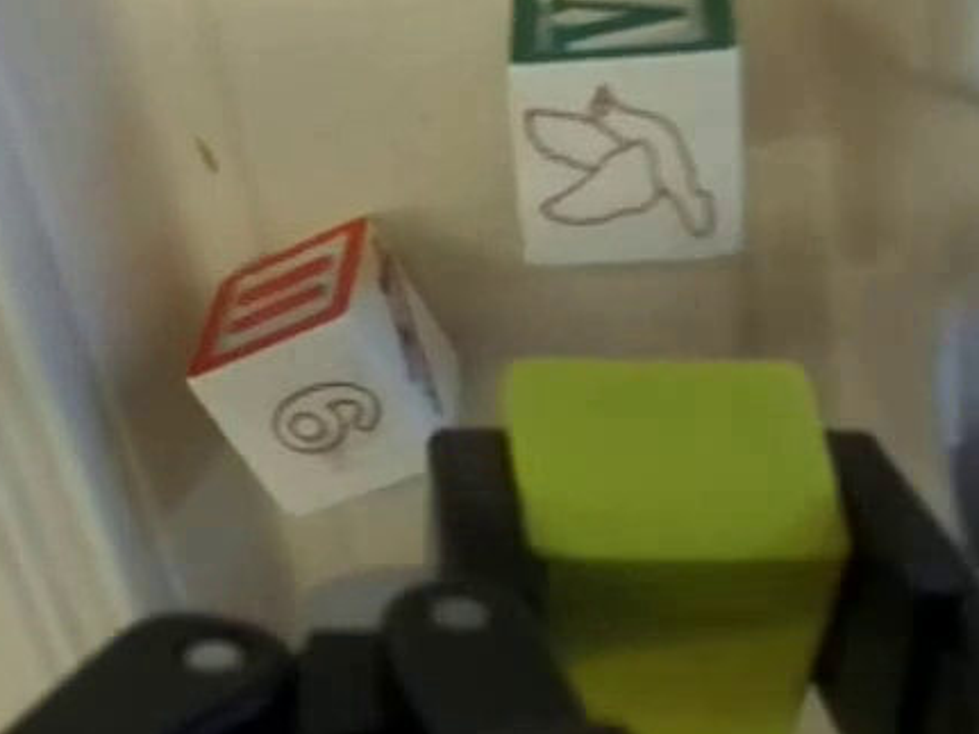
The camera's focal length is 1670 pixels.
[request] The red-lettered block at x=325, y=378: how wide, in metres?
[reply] 0.038 metres
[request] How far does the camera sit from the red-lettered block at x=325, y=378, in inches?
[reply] 9.9 inches
